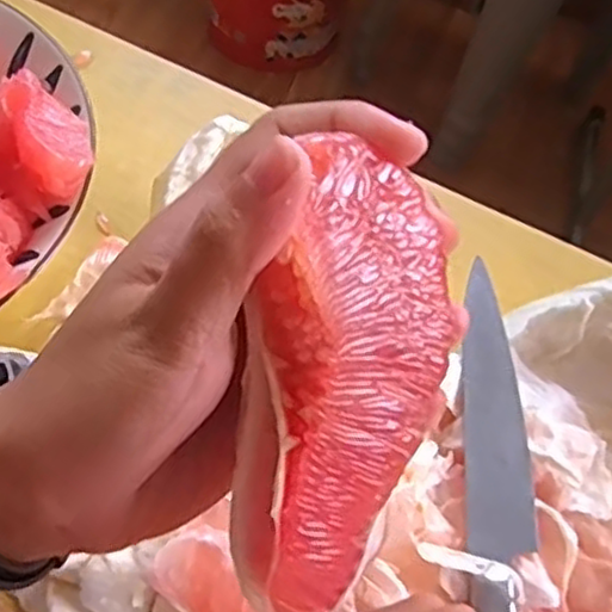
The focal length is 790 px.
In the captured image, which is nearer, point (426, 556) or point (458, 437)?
point (426, 556)

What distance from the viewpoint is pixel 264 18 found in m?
1.311

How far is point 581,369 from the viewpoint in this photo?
1.093ft

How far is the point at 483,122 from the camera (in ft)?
4.101

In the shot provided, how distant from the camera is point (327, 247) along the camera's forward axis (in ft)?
0.577

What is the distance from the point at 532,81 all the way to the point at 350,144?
4.652 feet

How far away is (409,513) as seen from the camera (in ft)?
0.949

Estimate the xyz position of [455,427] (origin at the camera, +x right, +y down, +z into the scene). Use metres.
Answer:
(0.056, 0.046, 0.316)

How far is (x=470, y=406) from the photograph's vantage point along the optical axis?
12.42 inches

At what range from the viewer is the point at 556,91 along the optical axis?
145.0 centimetres

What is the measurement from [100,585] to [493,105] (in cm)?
108.5

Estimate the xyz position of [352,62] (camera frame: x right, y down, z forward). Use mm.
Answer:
(84, -443, 1423)

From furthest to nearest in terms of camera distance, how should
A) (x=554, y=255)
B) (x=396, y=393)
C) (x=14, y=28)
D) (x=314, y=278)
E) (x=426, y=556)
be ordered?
(x=554, y=255), (x=14, y=28), (x=426, y=556), (x=396, y=393), (x=314, y=278)

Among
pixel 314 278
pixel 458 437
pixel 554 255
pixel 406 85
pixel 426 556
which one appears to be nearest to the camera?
pixel 314 278

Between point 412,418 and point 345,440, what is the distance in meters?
0.020

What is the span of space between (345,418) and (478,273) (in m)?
0.168

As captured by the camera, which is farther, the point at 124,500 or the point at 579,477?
the point at 579,477

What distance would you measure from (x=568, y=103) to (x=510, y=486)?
1277mm

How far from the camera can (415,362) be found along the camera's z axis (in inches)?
7.68

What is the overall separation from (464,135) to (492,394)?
40.06 inches

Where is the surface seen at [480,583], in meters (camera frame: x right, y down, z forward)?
(0.059, 0.095, 0.291)

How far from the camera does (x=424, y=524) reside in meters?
0.294
